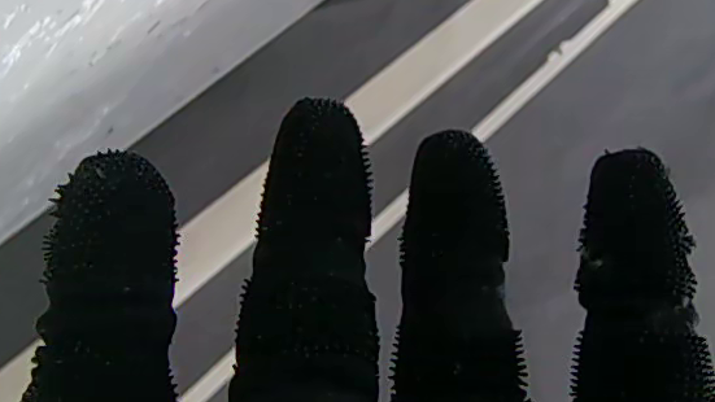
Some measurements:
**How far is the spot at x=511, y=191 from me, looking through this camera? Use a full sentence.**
Seen from the camera, the spot at x=511, y=191 lies at a depth of 0.586 m.

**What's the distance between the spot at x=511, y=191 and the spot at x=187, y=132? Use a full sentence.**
The direct distance between the spot at x=511, y=191 and the spot at x=187, y=132 works out to 0.260 m.

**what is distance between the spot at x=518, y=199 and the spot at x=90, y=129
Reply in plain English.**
Straight-line distance, the spot at x=518, y=199 to the spot at x=90, y=129: 0.331 m.

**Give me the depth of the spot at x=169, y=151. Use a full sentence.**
The photo places the spot at x=169, y=151 at a depth of 0.513 m.

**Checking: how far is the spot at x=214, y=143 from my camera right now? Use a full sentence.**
The distance from the camera to the spot at x=214, y=143 is 0.524 m.

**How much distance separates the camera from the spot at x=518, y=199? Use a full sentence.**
The camera is separated from the spot at x=518, y=199 by 0.587 m.

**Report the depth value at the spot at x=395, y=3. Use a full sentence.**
From the viewpoint of this photo, the spot at x=395, y=3 is 0.575 m away.

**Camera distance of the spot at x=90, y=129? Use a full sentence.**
The camera is separated from the spot at x=90, y=129 by 0.424 m.

